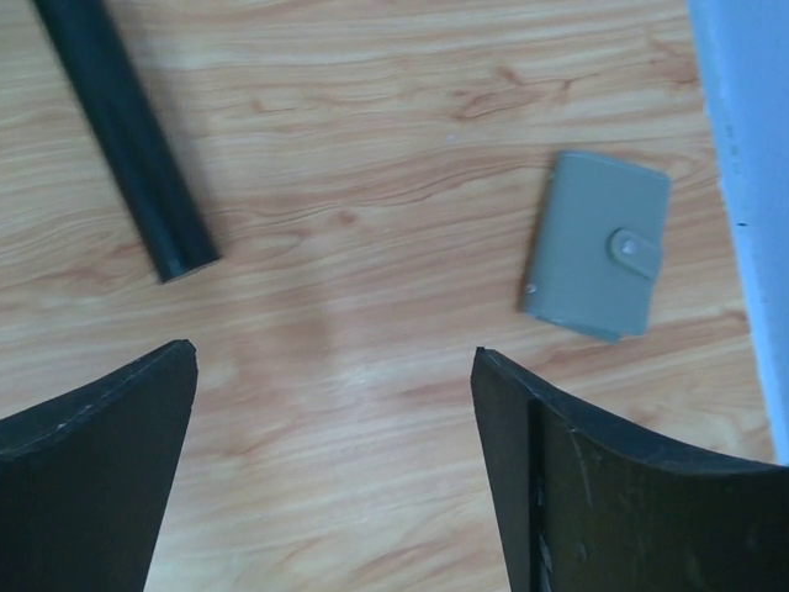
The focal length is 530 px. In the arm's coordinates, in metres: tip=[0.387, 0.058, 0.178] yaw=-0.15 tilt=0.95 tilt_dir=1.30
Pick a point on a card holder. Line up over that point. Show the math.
Card holder: at (598, 243)
Spot straight below the gripper: (298, 340)
Gap right in the image: about 0.182 m
Gap up in the image: about 0.058 m
Image right, in the arm's axes = (cos(yaw), sin(yaw)) = (cos(-0.15), sin(-0.15)) = (0.989, -0.149)
Image up, in the arm's axes = (-sin(yaw), cos(yaw)) = (0.149, 0.989)
Move = gap right * image right + gap up * image up = 0.182 * (0.989, -0.149) + 0.058 * (0.149, 0.989) = (0.189, 0.030) m
New position = tip + move = (0.387, 0.058) + (0.189, 0.030) = (0.576, 0.088) m
Length of the move = sqrt(0.189^2 + 0.030^2) = 0.191 m
Lined up before the move (within 0.02 m)? 0.191 >= 0.02, so no
